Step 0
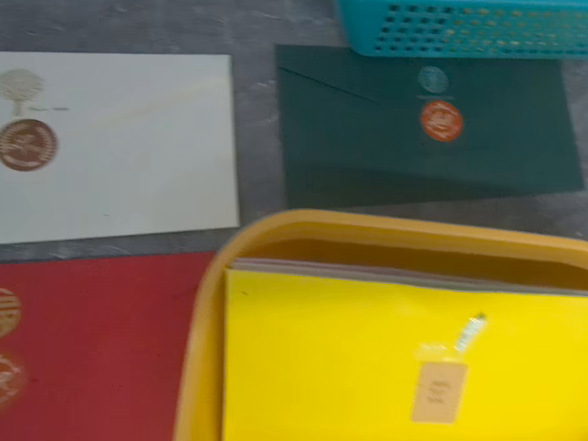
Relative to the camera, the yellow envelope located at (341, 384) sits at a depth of 8.7 inches.
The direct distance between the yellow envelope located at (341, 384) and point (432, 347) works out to 1.9 inches.
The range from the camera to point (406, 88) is 12.2 inches.
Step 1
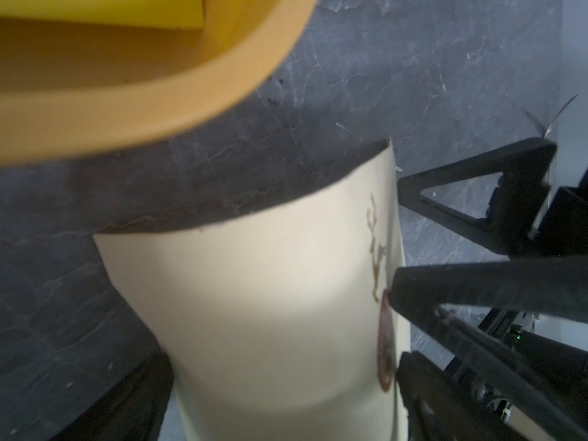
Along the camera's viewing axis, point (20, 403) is 2.8 inches out.
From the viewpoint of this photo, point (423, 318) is 4.0 inches away.
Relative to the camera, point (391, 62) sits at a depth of 6.3 inches.
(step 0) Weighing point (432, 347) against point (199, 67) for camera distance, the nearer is point (432, 347).
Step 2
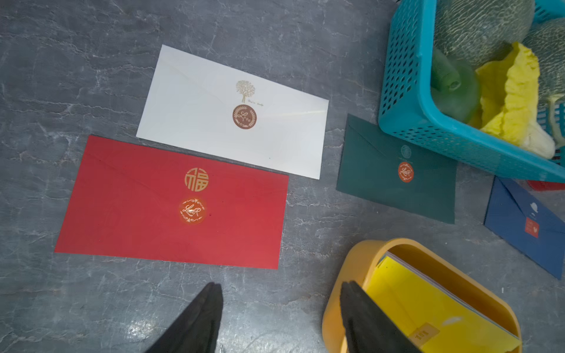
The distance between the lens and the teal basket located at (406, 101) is 9.1 inches.
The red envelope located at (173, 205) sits 8.6 inches from the camera.
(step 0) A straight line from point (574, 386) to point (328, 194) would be 7.2 inches long.
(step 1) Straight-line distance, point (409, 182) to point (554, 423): 4.6 inches.
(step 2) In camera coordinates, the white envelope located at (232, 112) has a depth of 9.7 inches.
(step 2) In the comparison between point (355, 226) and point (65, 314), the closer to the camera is point (65, 314).
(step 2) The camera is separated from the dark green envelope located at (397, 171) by 12.0 inches.
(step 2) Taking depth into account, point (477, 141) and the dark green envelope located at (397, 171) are 4.1 inches apart.
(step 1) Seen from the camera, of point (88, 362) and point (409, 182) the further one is point (409, 182).
